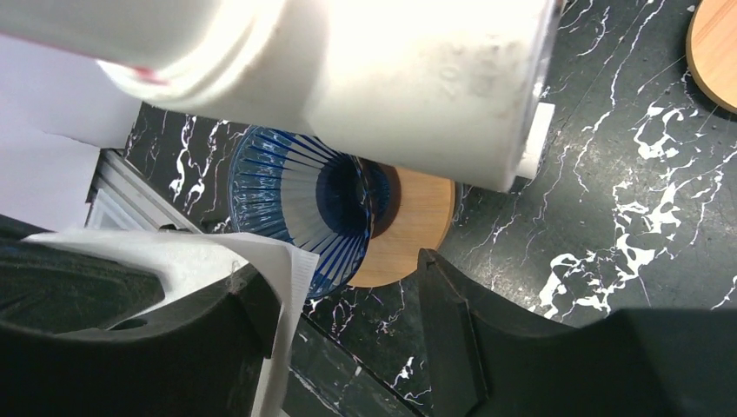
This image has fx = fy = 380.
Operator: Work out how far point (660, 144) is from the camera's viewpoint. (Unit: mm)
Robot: Measured from the camera, point (660, 144) is 284 millimeters away.
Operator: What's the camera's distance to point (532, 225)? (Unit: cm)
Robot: In this image, the depth of point (532, 225) is roughly 32.8 centimeters.
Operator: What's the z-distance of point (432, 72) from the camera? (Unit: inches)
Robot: Point (432, 72) appears at a camera distance of 1.8 inches.
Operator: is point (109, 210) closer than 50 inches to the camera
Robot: Yes
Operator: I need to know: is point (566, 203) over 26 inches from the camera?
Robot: No
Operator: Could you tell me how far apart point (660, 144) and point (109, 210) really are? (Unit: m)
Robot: Point (660, 144) and point (109, 210) are 0.711 meters apart.
